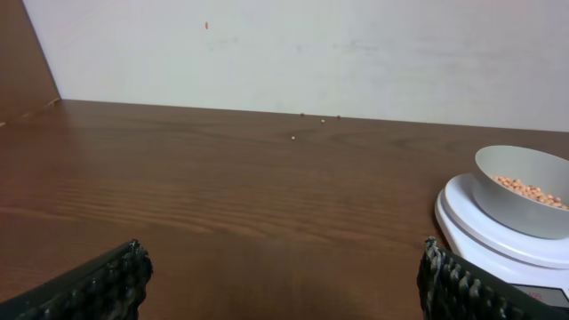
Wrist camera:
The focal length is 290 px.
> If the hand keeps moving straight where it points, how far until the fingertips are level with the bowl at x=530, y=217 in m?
Approximately 0.14 meters
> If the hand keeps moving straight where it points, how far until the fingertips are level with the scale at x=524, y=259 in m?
Approximately 0.13 meters
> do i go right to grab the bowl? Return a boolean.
True
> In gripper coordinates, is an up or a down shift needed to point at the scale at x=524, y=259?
Down
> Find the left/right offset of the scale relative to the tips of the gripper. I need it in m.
Right by 0.22 meters
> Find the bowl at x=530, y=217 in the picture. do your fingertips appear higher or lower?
Lower
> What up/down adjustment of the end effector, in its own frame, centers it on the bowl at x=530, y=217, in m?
Down by 0.09 meters
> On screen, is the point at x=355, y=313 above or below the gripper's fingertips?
Below
